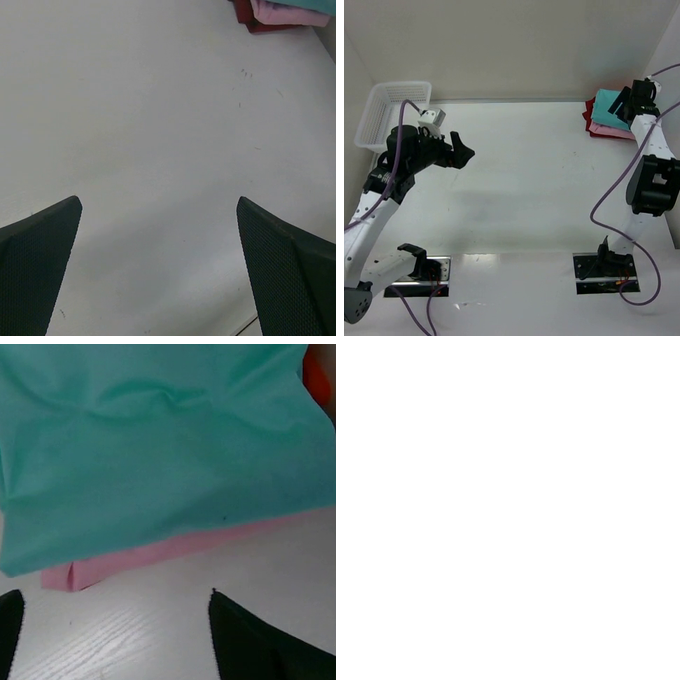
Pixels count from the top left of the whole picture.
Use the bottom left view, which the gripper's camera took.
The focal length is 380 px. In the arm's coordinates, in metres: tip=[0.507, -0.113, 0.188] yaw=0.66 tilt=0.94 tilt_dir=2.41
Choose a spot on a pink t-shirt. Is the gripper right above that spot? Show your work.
Pink t-shirt: pixel (130, 560)
Where the gripper would land: (171, 585)
Gap right in the picture ≈ -0.020 m
Gap up in the picture ≈ 0.020 m
Picture right, in the arm's axes = (cos(yaw), sin(yaw)) = (cos(0.66), sin(0.66)) = (0.790, 0.613)
Picture up, in the arm's axes = (-sin(yaw), cos(yaw)) = (-0.613, 0.790)
Move = gap right * picture right + gap up * picture up = -0.020 * (0.790, 0.613) + 0.020 * (-0.613, 0.790) = (-0.028, 0.004) m
New position = tip + move = (0.507, -0.113) + (-0.028, 0.004) = (0.479, -0.109) m
Length of the move = sqrt((-0.028)^2 + 0.004^2) = 0.028 m
Lined up (within 0.02 m)? 0.028 >= 0.02, so no
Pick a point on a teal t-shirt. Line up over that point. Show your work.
Teal t-shirt: pixel (149, 450)
Where the gripper would land: (171, 585)
Gap right in the picture ≈ 0.001 m
Gap up in the picture ≈ 0.081 m
Picture right, in the arm's axes = (cos(yaw), sin(yaw)) = (cos(0.66), sin(0.66)) = (0.790, 0.613)
Picture up, in the arm's axes = (-sin(yaw), cos(yaw)) = (-0.613, 0.790)
Move = gap right * picture right + gap up * picture up = 0.001 * (0.790, 0.613) + 0.081 * (-0.613, 0.790) = (-0.049, 0.065) m
New position = tip + move = (0.507, -0.113) + (-0.049, 0.065) = (0.458, -0.048) m
Length of the move = sqrt((-0.049)^2 + 0.065^2) = 0.081 m
Lined up already (within 0.02 m)? 0.081 >= 0.02, so no
